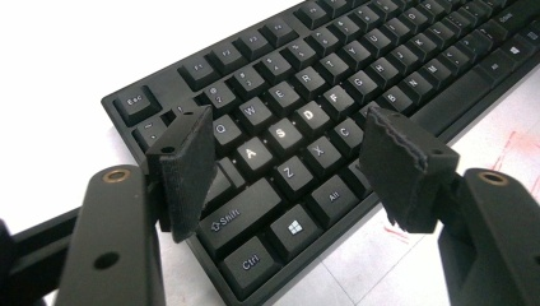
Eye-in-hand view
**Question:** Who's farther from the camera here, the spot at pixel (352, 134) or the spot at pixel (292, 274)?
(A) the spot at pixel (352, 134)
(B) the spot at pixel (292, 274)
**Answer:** A

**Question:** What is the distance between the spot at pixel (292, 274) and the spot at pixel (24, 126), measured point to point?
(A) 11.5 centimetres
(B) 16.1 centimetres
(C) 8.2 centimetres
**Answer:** B

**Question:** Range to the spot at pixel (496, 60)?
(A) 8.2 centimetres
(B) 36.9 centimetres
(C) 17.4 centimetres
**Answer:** C

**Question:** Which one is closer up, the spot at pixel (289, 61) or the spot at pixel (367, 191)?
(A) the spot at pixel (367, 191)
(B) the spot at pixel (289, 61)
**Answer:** A

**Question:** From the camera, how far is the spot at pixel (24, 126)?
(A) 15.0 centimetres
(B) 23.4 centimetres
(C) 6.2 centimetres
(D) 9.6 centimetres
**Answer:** A

